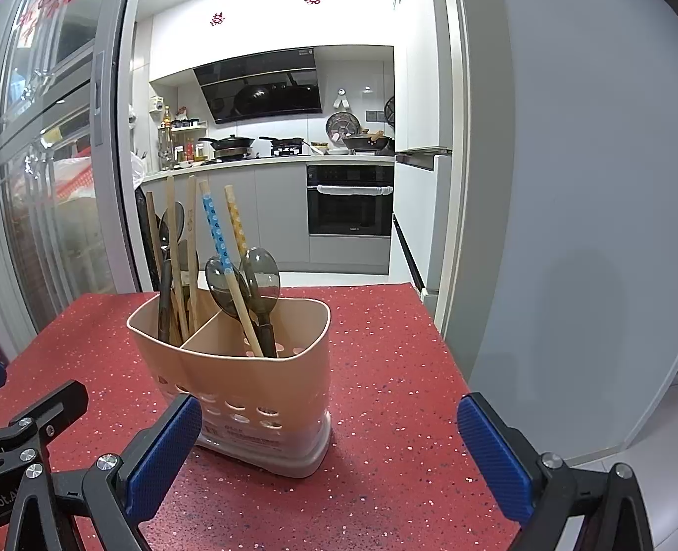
1. Please give distance of the surface at 362,351 from the surface at 572,279. (in millimeters)
Close to 376 mm.
2. I'd like the distance from the camera to the surface at 579,262. (in millimeters)
Estimated at 389 mm.
3. the camera and the surface at 80,321 less than 800 mm apart? Return a boolean.
True
4. The surface at 103,350 or the surface at 203,97: which one is farther away from the camera?
The surface at 203,97.
5. Kindly provide the distance between the surface at 80,321 and the surface at 203,97. (in millimeters)
It comes to 2377 mm.
